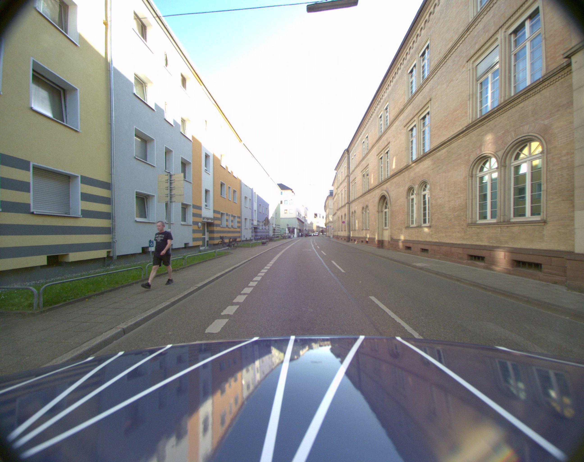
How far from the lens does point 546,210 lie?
591 cm

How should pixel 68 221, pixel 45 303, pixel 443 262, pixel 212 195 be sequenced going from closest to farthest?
pixel 45 303
pixel 68 221
pixel 443 262
pixel 212 195

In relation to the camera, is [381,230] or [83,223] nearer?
[83,223]

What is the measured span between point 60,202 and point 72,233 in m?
1.00

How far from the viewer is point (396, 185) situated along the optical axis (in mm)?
15486

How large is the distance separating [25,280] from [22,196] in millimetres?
2139

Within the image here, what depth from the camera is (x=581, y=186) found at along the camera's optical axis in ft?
16.1

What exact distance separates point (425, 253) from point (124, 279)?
46.4 feet

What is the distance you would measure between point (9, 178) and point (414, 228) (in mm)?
16666

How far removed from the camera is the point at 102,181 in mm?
7487

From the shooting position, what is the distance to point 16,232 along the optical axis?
16.9 ft

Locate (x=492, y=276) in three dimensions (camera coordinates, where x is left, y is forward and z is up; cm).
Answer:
(-713, 735, -155)

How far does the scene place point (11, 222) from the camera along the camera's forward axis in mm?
5080

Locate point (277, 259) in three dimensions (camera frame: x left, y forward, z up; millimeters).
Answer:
(975, 12393, -1577)

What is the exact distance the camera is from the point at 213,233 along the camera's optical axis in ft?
55.4

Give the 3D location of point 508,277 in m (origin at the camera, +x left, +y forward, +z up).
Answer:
(-7.29, 6.95, -1.48)

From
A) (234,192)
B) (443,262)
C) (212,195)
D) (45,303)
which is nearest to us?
(45,303)

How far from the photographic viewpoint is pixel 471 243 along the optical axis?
8.63 meters

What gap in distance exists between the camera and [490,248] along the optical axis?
7752mm

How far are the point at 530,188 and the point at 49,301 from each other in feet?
43.4

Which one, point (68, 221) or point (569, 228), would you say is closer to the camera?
point (569, 228)

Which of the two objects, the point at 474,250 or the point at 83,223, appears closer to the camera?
the point at 83,223

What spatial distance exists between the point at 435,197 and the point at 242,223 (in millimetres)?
19327
